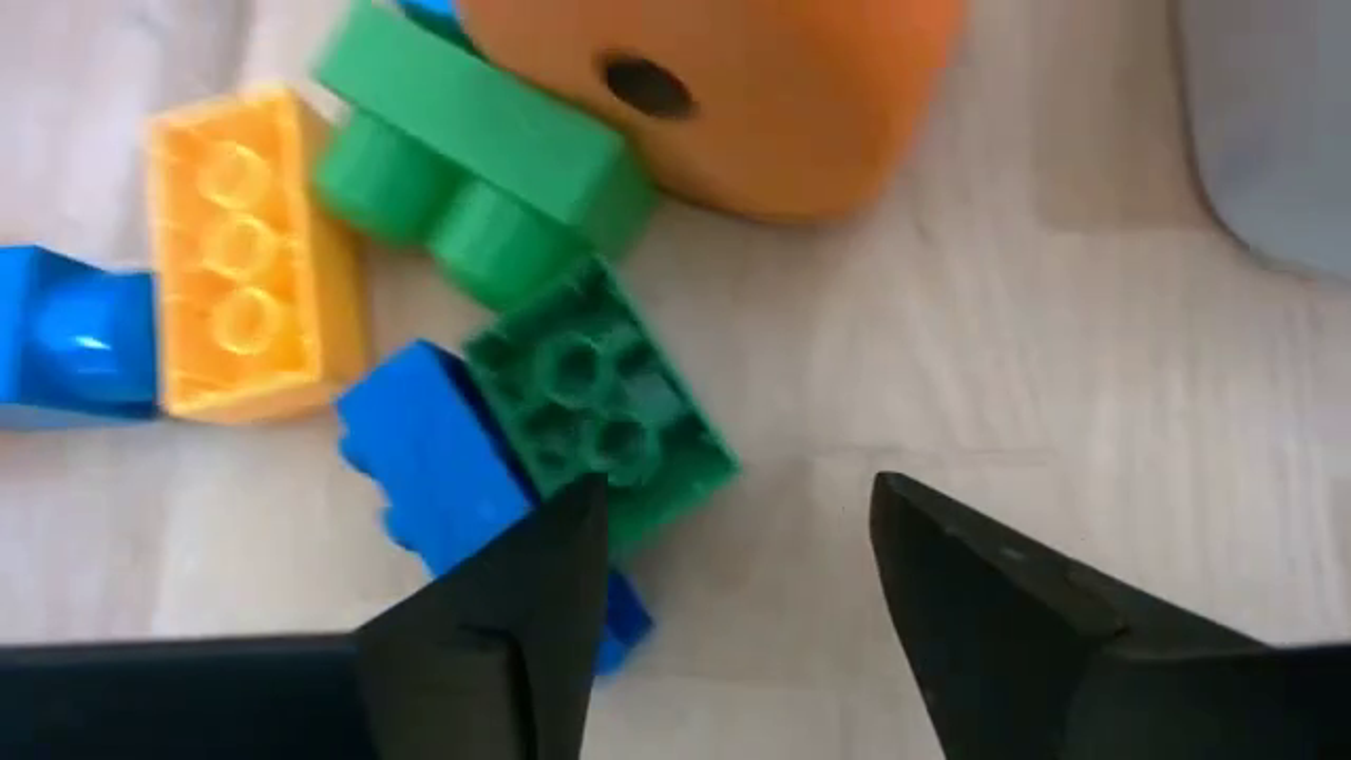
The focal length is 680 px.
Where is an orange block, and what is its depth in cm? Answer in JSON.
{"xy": [260, 296], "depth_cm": 13.4}
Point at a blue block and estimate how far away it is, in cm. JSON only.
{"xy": [77, 309], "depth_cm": 13.4}
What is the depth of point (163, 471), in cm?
15.3
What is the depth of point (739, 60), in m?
0.092
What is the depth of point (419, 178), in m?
0.134
